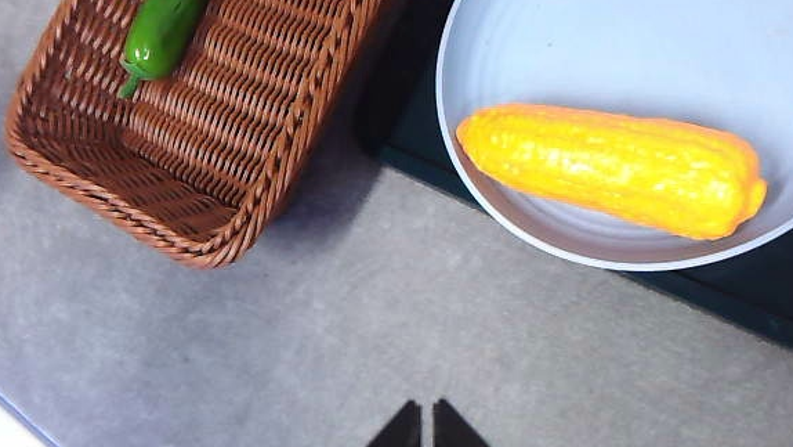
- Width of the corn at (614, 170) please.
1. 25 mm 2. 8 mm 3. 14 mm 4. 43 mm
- 4
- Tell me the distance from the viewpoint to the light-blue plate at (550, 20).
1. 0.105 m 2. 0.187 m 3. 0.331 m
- 3
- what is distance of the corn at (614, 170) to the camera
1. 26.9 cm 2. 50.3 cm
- 1
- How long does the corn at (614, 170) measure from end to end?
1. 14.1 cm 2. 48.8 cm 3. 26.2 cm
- 1
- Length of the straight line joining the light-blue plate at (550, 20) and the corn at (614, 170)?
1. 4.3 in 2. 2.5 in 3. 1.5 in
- 1
